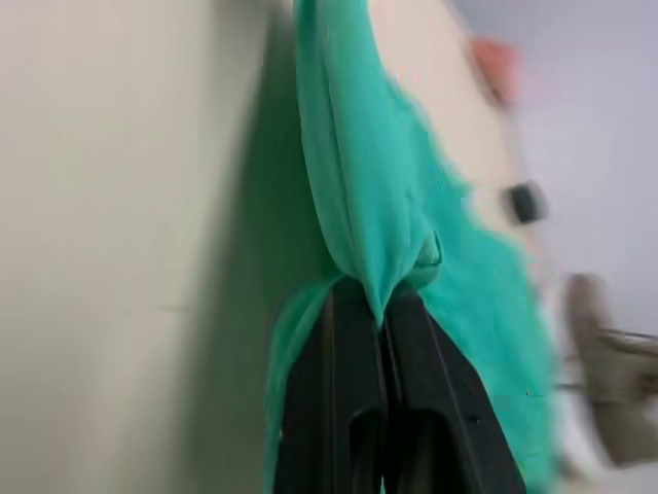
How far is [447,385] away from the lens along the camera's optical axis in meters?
0.06

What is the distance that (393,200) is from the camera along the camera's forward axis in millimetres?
91

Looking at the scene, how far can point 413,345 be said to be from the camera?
6.8 centimetres

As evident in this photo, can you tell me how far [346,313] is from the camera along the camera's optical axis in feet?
0.23

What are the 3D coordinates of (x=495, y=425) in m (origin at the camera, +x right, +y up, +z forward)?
(0.026, -0.027, 0.062)

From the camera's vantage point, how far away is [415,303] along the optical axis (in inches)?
3.01

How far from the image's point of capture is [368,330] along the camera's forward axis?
6.9cm

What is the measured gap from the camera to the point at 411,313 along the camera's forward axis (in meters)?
0.07

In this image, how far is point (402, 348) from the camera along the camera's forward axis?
68 mm

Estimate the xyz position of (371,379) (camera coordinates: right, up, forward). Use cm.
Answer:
(0.7, -2.0, 6.1)
